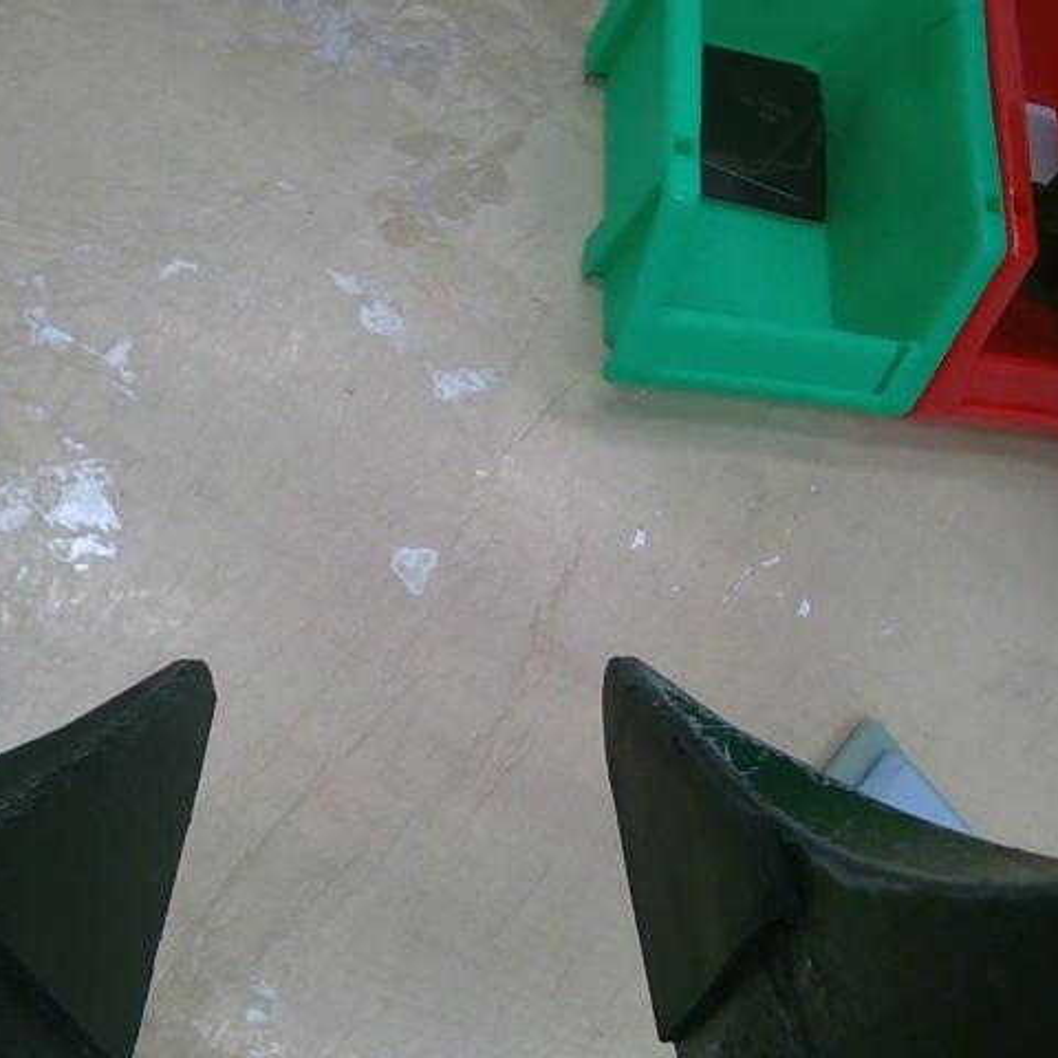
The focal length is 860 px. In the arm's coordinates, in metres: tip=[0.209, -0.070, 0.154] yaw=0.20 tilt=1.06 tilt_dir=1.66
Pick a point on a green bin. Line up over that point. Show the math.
Green bin: at (840, 309)
Where the gripper would land: (334, 704)
Gap right in the picture ~ 0.197 m
Gap up in the picture ~ 0.158 m
Picture right, in the arm's axes = (cos(yaw), sin(yaw)) = (cos(0.20), sin(0.20)) = (0.980, 0.199)
Picture up, in the arm's axes = (-sin(yaw), cos(yaw)) = (-0.199, 0.980)
Move = gap right * picture right + gap up * picture up = 0.197 * (0.980, 0.199) + 0.158 * (-0.199, 0.980) = (0.162, 0.194) m
Goal = tip + move = (0.209, -0.070) + (0.162, 0.194) = (0.371, 0.124) m
Distance to move = sqrt(0.162**2 + 0.194**2) = 0.253 m
Already lined up (within 0.02 m)? 0.253 >= 0.02, so no
